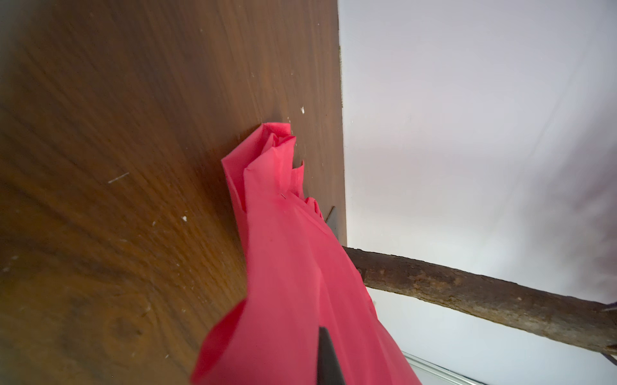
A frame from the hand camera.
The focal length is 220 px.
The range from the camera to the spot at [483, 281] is 29.5 cm.
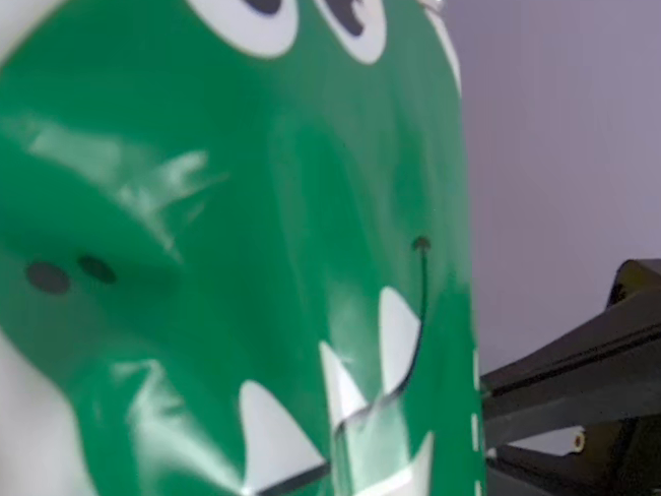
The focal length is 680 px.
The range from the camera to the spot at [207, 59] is 9.1 cm.
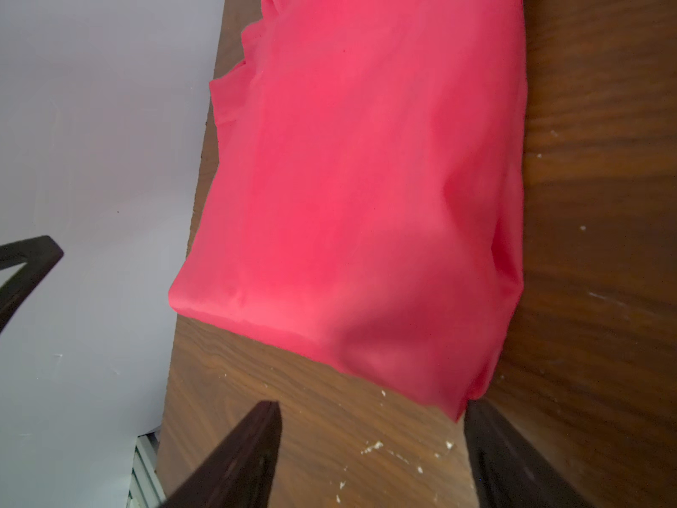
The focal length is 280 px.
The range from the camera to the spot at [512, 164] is 11.1 cm.
